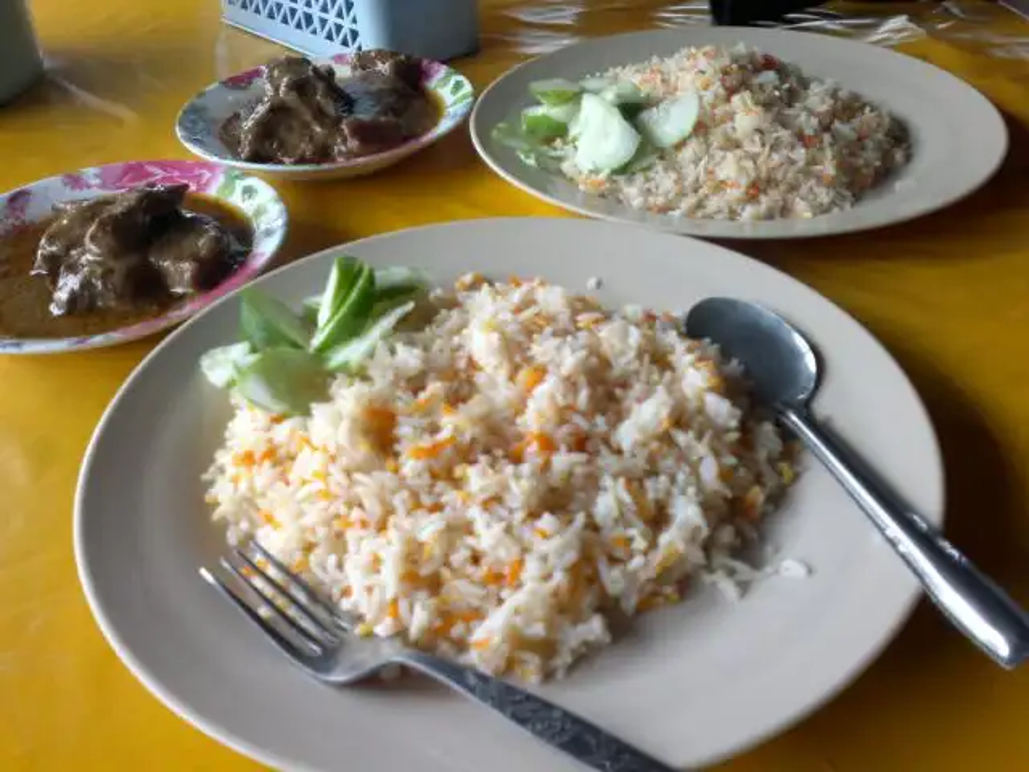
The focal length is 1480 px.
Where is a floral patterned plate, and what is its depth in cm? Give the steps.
Position in the image: (250, 89)
Edges: (176, 131), (468, 111)
Apparent span = sqrt((468 - 176)^2 + (131 - 111)^2) = 293 px
Actual span ≈ 14.6 cm
Depth = focal length * actual span / apparent span = 1480 * 14.6 / 293 = 73.7 cm
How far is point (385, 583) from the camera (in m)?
0.48
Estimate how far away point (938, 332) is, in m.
0.60
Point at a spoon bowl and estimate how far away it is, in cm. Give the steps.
Position in the image: (759, 348)
Edges: (698, 303), (814, 391)
Apparent span = sqrt((814 - 698)^2 + (391 - 303)^2) = 146 px
Actual span ≈ 5.4 cm
Depth = focal length * actual span / apparent span = 1480 * 5.4 / 146 = 54.7 cm
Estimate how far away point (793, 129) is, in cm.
67.7
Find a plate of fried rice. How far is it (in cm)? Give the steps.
Position in the image: (737, 134)
Edges: (471, 124), (1007, 143)
Apparent span = sqrt((1007 - 471)^2 + (143 - 124)^2) = 536 px
Actual span ≈ 24.7 cm
Depth = focal length * actual span / apparent span = 1480 * 24.7 / 536 = 68.2 cm
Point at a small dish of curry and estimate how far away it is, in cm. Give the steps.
Position in the image: (327, 114)
Edges: (176, 127), (471, 98)
Apparent span = sqrt((471 - 176)^2 + (127 - 98)^2) = 296 px
Actual span ≈ 14.5 cm
Depth = focal length * actual span / apparent span = 1480 * 14.5 / 296 = 72.5 cm
